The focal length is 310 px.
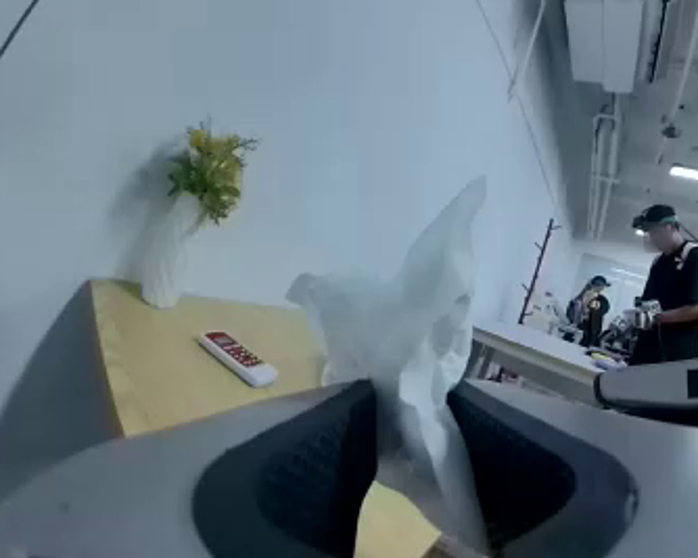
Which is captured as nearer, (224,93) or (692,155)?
(224,93)

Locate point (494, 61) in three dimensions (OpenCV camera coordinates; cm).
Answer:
(68.8, -106.7, 120.6)

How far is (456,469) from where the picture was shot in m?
0.092

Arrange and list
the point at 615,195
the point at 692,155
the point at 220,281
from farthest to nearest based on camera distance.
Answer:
the point at 615,195 → the point at 692,155 → the point at 220,281

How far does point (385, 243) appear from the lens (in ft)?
3.472

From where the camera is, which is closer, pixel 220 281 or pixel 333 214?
pixel 220 281

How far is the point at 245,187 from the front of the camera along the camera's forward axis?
25.81 inches

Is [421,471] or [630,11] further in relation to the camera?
[630,11]

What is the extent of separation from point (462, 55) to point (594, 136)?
2.436m

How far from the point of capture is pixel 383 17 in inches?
28.03

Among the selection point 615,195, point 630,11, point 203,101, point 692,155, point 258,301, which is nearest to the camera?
point 203,101

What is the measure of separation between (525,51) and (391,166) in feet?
4.773

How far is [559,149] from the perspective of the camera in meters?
2.494

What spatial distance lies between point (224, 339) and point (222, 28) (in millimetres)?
571

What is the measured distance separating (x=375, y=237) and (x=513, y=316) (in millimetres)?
2223

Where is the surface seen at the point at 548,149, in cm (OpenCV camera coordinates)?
(169.9, -109.2, 219.9)

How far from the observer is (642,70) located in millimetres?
1391

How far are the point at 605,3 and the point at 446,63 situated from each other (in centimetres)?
145.9

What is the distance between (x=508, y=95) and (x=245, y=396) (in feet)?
6.031

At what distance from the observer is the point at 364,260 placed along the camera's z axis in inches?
39.72

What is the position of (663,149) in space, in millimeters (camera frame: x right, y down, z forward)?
(3372, -1311, 2177)

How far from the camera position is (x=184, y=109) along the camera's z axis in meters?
0.514

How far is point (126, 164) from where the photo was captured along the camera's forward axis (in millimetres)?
486
